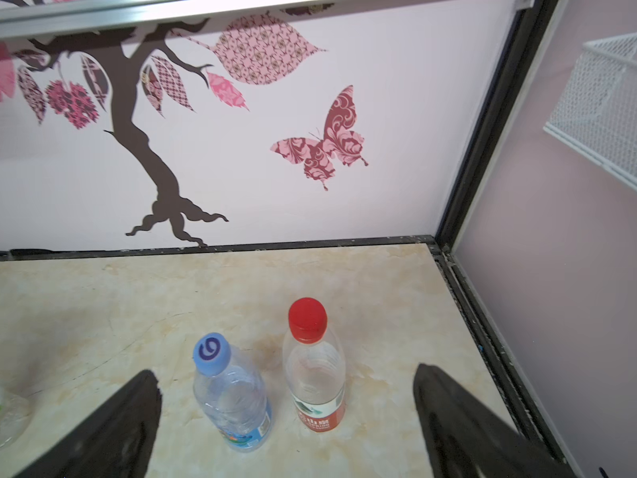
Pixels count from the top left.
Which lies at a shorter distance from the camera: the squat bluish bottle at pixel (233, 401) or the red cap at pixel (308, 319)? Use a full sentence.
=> In this photo, of the squat bluish bottle at pixel (233, 401) and the red cap at pixel (308, 319), the one closer to the camera is the red cap.
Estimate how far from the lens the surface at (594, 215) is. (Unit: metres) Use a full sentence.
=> The surface at (594, 215) sits 0.351 m from the camera.
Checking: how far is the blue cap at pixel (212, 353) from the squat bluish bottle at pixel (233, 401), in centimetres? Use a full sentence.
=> A straight line from the blue cap at pixel (212, 353) to the squat bluish bottle at pixel (233, 401) would be 5.6 cm long.
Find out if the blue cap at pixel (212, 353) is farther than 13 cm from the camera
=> yes
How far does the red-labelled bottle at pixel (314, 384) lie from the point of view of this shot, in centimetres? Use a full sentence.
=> In camera coordinates, the red-labelled bottle at pixel (314, 384) has a depth of 25.9 cm.
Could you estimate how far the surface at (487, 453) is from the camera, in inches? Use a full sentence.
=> From the lens, the surface at (487, 453) is about 2.9 in away.
